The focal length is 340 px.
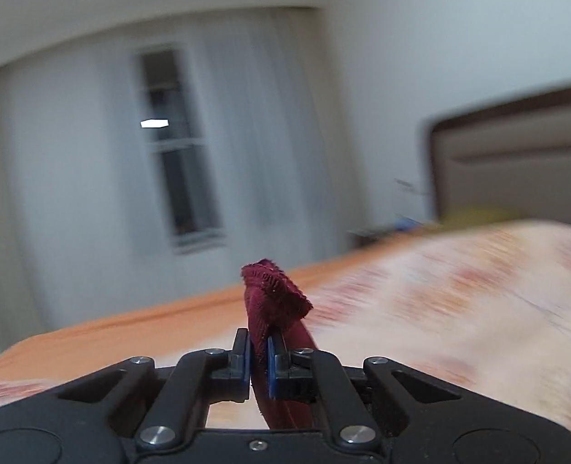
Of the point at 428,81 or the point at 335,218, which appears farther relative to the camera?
the point at 335,218

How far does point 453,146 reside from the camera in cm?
146.5

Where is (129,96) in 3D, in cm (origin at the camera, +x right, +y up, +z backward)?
(-112.9, 102.9, -219.8)

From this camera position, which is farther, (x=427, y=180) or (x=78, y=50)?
(x=78, y=50)

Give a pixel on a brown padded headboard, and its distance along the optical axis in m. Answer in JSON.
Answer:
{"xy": [527, 154], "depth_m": 1.032}

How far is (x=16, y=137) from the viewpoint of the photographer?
192.3 centimetres

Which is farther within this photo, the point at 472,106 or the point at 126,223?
the point at 126,223

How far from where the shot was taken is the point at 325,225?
2697mm

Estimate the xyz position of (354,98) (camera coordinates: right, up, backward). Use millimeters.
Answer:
(543, 1029, -2462)

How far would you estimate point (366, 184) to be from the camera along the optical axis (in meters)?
2.65

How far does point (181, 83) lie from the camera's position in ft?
7.66

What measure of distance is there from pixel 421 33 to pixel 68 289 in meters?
2.86

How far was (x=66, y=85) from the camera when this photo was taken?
2025 millimetres

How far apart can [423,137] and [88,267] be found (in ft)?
7.68

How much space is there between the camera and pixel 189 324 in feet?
3.26

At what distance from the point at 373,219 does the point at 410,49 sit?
4.492 ft

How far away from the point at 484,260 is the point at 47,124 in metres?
2.72

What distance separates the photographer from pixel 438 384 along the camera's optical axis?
0.07m
